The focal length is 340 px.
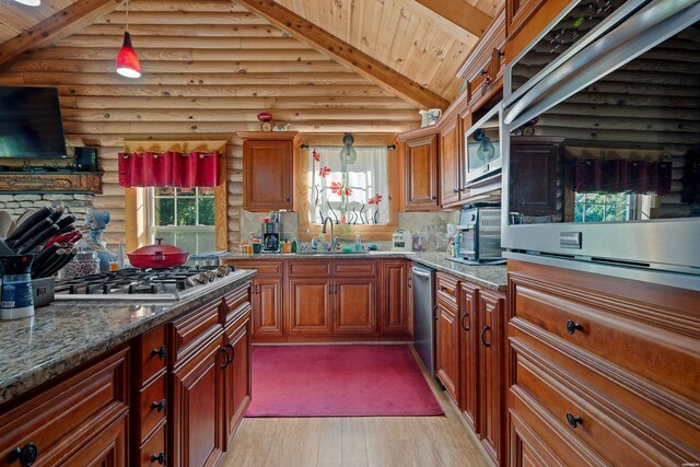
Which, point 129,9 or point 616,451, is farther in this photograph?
point 129,9

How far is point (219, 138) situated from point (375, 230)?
7.38ft

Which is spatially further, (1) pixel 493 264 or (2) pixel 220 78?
(2) pixel 220 78

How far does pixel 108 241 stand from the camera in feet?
13.7

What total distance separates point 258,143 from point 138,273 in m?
2.49

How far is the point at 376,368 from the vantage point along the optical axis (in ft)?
9.59

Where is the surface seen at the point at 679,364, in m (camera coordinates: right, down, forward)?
(0.61, 0.24, 0.63)

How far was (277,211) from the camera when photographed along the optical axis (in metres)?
3.97

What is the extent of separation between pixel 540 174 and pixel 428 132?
8.83 feet

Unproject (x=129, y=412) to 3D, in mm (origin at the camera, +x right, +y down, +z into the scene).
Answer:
(-571, 465, 881)

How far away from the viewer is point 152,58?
4117 mm

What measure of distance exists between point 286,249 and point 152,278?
7.99ft

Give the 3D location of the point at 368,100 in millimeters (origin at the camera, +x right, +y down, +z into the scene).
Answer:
(223, -1649, 4203)

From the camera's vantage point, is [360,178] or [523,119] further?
[360,178]

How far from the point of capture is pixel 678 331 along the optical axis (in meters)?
0.63

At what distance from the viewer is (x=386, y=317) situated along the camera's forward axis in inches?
139

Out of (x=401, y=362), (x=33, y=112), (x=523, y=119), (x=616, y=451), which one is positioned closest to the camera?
(x=616, y=451)

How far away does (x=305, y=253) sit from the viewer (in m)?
3.67

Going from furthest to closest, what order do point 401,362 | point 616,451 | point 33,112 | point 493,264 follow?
point 33,112, point 401,362, point 493,264, point 616,451

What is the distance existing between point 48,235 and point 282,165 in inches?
115

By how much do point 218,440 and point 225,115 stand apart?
3734 mm

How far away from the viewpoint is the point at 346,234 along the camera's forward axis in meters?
4.17

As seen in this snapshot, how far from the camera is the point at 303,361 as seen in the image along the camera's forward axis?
308cm
